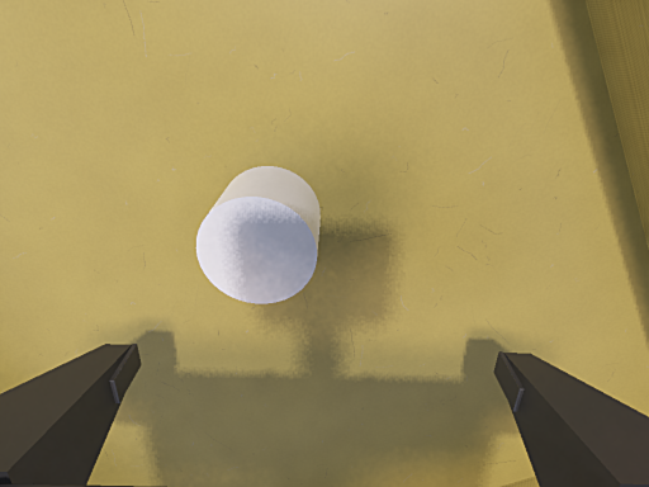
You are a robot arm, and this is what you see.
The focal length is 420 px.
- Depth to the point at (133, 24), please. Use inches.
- Its depth is about 3.9 in.
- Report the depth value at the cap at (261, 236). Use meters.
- Roughly 0.097 m.
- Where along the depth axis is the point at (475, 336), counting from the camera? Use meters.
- Maybe 0.139 m.
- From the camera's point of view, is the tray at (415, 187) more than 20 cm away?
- no
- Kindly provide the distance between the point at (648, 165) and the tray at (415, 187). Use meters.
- Close to 0.056 m.
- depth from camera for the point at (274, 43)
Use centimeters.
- That's 10.1 cm.
